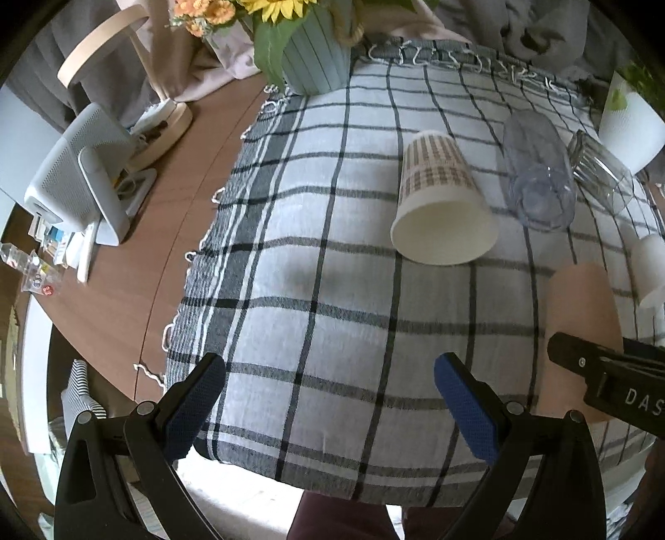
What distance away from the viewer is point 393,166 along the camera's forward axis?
22.4 centimetres

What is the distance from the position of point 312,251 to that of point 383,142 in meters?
0.145

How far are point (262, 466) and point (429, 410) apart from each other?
0.430 feet

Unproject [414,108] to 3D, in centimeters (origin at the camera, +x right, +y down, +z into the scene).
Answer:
(10.7, -21.9, 25.4)

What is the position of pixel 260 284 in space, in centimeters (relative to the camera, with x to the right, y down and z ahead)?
(-5.7, 0.2, 20.6)

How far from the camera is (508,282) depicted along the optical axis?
16.7cm

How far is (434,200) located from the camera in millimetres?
131

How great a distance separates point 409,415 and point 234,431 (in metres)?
0.134

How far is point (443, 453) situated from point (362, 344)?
0.336 feet

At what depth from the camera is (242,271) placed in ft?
0.703

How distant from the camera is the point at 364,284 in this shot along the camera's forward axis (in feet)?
0.622

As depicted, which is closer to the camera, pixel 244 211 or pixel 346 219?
pixel 346 219

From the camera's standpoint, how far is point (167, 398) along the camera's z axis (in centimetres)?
6.8

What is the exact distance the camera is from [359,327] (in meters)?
0.180

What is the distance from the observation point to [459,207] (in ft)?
0.419

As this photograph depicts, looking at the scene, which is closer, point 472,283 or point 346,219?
point 472,283

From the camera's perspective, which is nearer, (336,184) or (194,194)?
(336,184)
